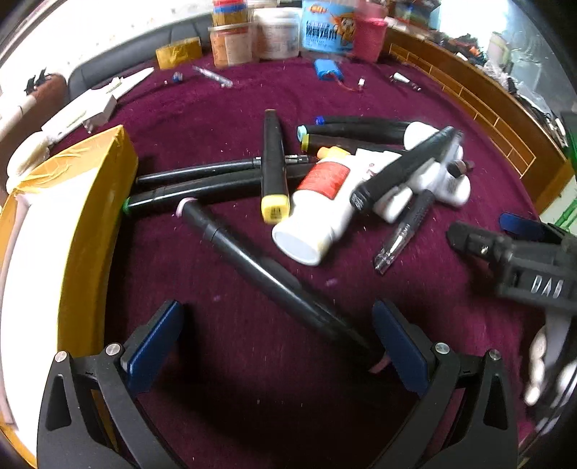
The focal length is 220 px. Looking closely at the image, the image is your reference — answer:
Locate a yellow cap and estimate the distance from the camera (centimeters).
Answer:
[275, 209], 10.7 centimeters

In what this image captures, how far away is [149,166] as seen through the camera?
0.171 meters

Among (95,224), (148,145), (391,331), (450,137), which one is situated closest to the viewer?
(391,331)

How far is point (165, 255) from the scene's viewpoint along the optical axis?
129 millimetres

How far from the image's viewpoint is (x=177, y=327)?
9.9 centimetres

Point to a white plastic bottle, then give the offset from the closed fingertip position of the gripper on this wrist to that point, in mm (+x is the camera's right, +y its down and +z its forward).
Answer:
[317, 202], offset (20, -52, -22)

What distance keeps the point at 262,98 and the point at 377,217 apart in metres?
0.191

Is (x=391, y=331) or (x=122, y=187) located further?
(x=122, y=187)

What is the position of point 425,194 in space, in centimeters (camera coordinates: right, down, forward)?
(10.2, -3.0, 12.8)

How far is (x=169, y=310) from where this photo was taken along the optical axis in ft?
0.314

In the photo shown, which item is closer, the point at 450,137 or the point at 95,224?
the point at 95,224

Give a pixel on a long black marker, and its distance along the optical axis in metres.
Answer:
(260, 267), 0.110 metres

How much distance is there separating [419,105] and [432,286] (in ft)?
0.946

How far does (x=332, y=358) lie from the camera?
0.331 feet

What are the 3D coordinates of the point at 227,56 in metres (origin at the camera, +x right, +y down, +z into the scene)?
(-0.083, -0.300, 0.271)

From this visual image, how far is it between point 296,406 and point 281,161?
5.42 inches

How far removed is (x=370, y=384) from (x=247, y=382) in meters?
0.065

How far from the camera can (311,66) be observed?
28.9 centimetres

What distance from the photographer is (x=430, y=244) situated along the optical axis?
0.435 feet

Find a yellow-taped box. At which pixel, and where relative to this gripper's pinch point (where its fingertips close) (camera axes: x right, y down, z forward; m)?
(90, 217), offset (-0.116, -0.048, -0.029)

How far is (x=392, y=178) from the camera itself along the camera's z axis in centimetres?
11.1

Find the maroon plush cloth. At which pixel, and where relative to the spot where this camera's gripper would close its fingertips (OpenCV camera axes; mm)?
(224,108), offset (-60, -179, 84)
